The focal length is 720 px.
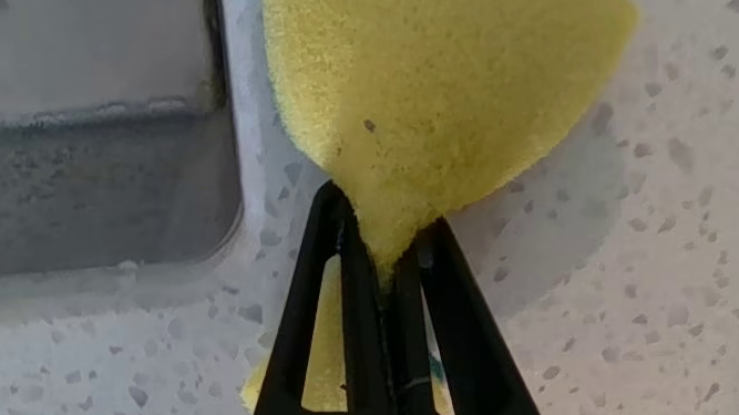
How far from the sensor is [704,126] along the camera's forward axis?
0.137 meters

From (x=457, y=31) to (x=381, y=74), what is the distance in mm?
13

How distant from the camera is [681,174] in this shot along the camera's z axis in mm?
140

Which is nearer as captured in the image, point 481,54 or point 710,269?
point 481,54

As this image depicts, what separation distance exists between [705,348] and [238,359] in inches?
3.70

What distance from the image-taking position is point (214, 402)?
5.51 inches

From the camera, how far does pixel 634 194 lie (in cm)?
14.0

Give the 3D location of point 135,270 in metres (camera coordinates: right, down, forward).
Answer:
(-0.047, 0.013, 0.138)

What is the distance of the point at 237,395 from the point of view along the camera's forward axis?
5.52 inches

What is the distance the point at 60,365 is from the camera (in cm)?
13.5

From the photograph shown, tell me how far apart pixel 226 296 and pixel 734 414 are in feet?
0.353

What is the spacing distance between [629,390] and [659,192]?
41 mm

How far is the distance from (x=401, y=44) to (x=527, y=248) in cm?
5.3

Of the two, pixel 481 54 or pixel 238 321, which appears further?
pixel 238 321

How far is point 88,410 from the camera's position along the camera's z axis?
13.7 cm

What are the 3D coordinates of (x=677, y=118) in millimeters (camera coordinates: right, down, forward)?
(56, -16, 137)

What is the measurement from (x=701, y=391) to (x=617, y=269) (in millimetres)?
33

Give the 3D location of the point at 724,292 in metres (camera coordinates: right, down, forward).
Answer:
(0.070, 0.017, 0.146)

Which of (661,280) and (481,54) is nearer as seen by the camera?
(481,54)

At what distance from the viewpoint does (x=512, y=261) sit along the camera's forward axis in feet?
0.460

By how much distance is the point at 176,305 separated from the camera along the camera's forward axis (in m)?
0.136
